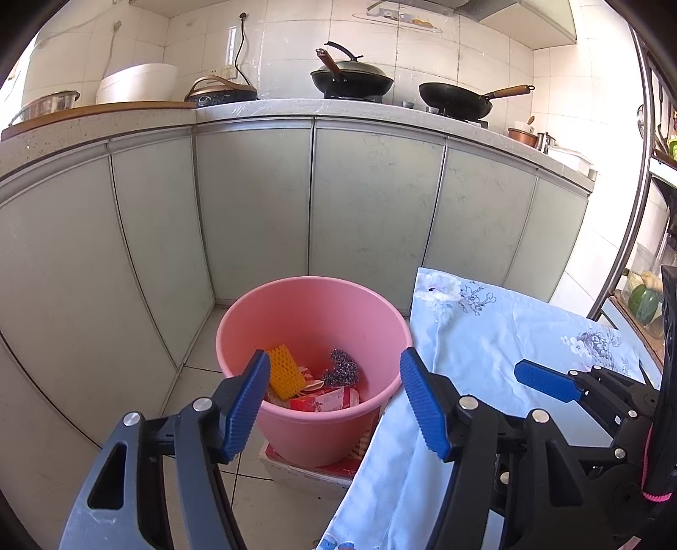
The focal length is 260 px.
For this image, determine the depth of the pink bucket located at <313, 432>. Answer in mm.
228 mm
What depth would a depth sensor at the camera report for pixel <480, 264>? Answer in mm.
882 mm
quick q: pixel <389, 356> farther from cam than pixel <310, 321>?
no
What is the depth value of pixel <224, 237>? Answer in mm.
825 mm
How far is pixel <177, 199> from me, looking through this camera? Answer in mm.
619 mm
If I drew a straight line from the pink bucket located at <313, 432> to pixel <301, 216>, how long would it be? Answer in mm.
676 mm
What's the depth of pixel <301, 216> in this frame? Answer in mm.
791 mm
